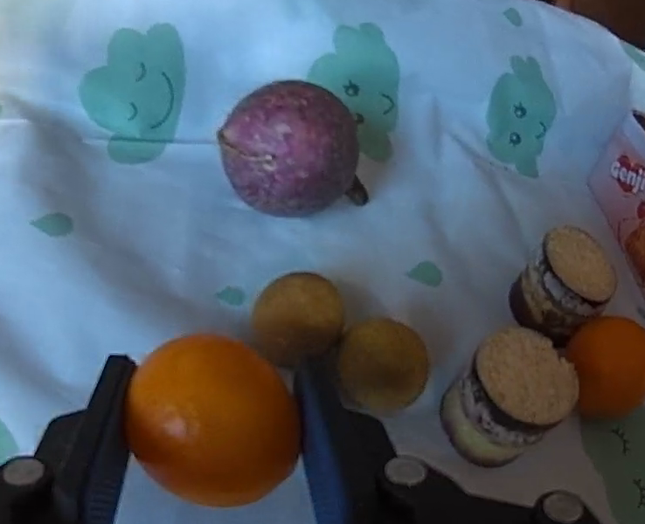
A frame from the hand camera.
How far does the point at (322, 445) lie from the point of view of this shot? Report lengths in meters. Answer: 0.095 meters.
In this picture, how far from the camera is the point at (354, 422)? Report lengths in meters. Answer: 0.099 meters.
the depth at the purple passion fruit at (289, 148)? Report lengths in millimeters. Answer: 164 millimeters.
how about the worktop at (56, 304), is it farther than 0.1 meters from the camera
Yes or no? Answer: Yes.
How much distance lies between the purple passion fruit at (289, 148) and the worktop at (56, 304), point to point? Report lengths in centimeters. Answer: 8.6 centimeters.
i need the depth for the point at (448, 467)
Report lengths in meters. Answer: 0.144 meters.
